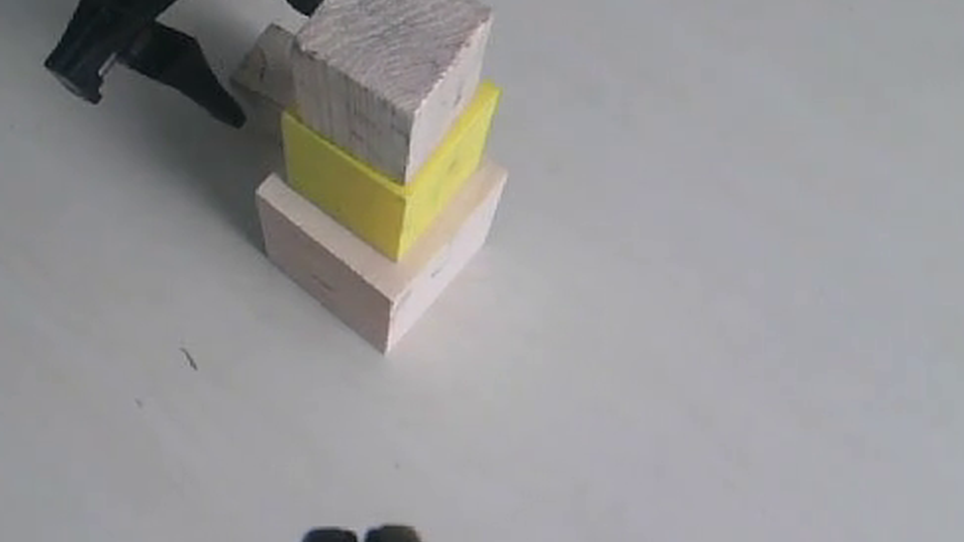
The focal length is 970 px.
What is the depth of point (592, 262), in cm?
50.5
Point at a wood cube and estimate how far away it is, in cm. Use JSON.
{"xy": [388, 52], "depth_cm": 32.1}
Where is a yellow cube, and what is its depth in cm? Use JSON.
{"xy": [385, 210], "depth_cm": 37.9}
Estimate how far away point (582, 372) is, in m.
0.485
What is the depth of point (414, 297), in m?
0.446
